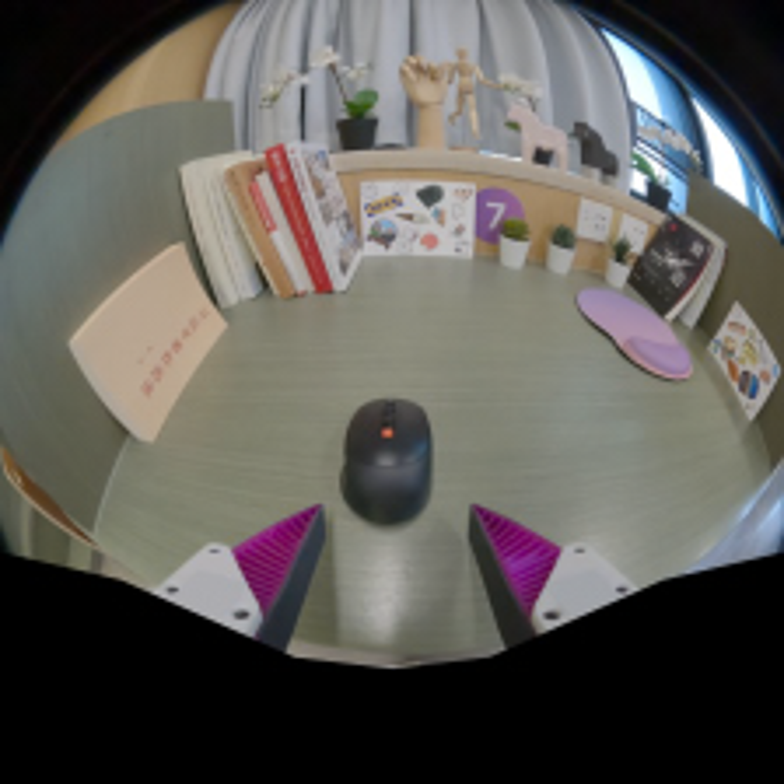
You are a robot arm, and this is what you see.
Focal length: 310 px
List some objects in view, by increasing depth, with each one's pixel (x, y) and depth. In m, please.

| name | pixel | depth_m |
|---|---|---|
| black computer mouse | [390, 449] | 0.209 |
| red book | [281, 176] | 0.310 |
| white book | [201, 215] | 0.325 |
| white book | [313, 173] | 0.342 |
| white book | [285, 239] | 0.378 |
| white book | [239, 260] | 0.402 |
| small potted plant | [617, 267] | 0.458 |
| small potted plant | [561, 243] | 0.466 |
| small potted plant | [512, 232] | 0.467 |
| sticker sheet | [400, 218] | 0.501 |

